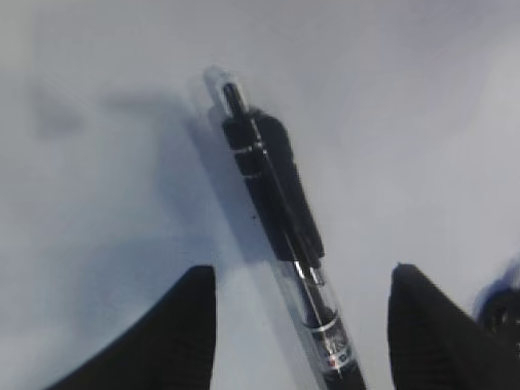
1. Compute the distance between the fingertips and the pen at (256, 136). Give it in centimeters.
4.3 cm
